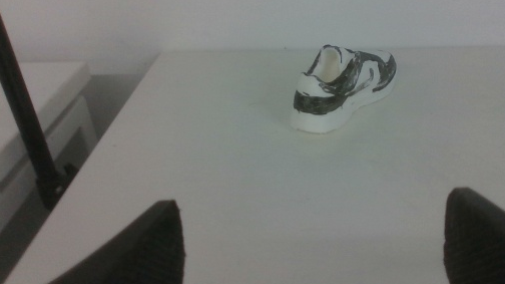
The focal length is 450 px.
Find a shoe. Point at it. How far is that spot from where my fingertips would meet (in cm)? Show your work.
Where the fingertips would meet: at (322, 221), depth: about 11.9 cm
Shoe: at (341, 88), depth: about 43.9 cm
Forward = object depth - fingertip depth = 43.9 - 11.9 = 32.0 cm
Right of the fingertips: about 2.8 cm
Down from the fingertips: about -5.2 cm
Distance = sqrt(forward^2 + right^2 + down^2) = sqrt(32.0^2 + 2.8^2 + (-5.2)^2) = 32.5 cm
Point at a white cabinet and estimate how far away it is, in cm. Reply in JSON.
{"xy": [19, 149], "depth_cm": 45.5}
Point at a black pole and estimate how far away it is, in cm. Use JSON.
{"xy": [19, 94], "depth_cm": 41.1}
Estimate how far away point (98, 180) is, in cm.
38.9
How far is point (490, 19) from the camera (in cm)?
60.5
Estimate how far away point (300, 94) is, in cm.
43.6
